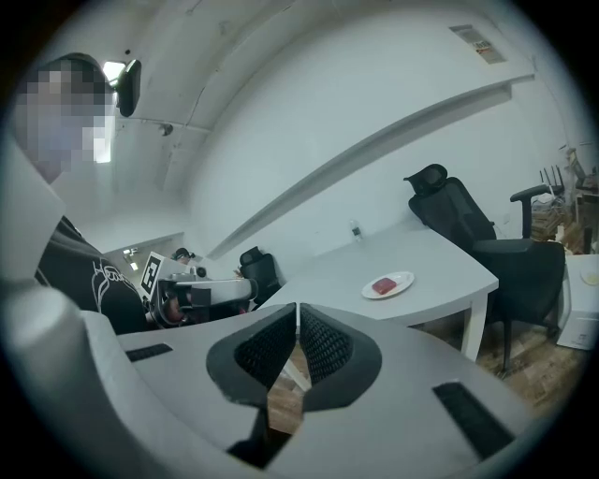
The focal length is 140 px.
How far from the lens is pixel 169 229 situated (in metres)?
2.141

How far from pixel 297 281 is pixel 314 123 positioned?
1256 mm

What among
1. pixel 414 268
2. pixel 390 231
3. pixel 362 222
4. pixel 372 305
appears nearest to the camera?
pixel 372 305

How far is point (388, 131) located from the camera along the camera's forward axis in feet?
2.776

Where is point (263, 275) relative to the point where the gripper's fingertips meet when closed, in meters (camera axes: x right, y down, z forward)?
(-0.442, 0.419, 1.567)

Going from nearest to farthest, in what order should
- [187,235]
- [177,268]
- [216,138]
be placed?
[177,268]
[216,138]
[187,235]

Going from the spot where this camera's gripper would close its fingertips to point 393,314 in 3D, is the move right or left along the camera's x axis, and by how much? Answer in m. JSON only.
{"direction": "right", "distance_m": 0.240}

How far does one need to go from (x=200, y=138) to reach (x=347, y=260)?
8.317ft

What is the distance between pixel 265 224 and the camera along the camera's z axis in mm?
1657

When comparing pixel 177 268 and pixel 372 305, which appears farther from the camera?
pixel 372 305

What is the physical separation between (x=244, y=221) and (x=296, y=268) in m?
0.833

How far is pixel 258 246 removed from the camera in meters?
1.817

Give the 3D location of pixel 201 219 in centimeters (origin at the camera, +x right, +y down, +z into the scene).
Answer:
(-169.7, -30.7, 214.6)

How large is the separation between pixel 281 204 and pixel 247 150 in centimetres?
72.3

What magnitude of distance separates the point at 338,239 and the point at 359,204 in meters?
0.375

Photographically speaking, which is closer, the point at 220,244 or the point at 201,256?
the point at 220,244

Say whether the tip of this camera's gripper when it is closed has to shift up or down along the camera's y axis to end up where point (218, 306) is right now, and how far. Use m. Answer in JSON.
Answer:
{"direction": "down", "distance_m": 0.021}

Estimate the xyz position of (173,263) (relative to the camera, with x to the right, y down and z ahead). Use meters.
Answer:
(-0.182, 0.038, 0.162)

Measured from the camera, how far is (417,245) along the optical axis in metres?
0.534

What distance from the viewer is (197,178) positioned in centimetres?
195.7

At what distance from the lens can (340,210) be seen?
1.232 m

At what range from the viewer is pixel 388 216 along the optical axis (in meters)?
1.051

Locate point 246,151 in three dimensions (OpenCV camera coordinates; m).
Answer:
(-0.590, -0.953, 1.369)

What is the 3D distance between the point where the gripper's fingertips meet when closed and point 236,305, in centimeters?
7.4

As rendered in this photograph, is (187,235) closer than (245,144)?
No

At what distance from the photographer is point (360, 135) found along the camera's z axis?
2.839ft

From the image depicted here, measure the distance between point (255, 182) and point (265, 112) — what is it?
0.754 meters
